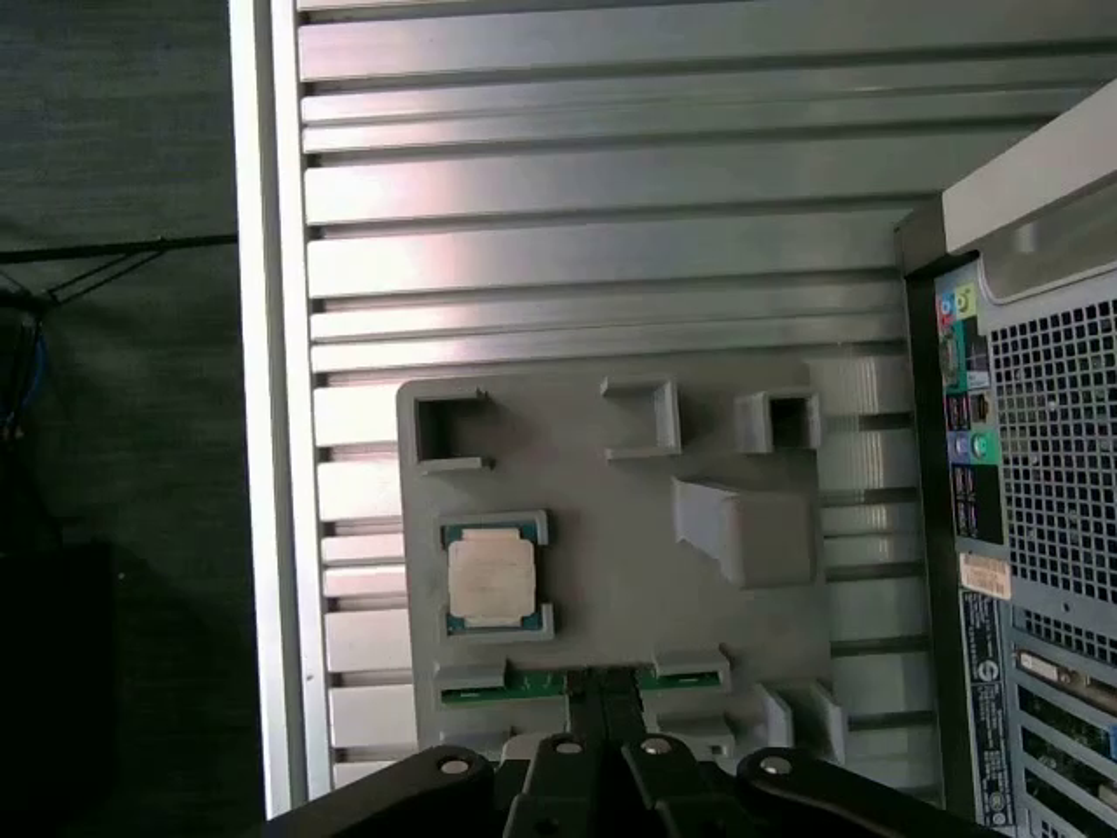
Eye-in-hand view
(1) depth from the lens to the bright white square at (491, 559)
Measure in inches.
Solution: 13.6 inches
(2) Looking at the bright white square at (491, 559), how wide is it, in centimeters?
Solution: 4.3 centimeters
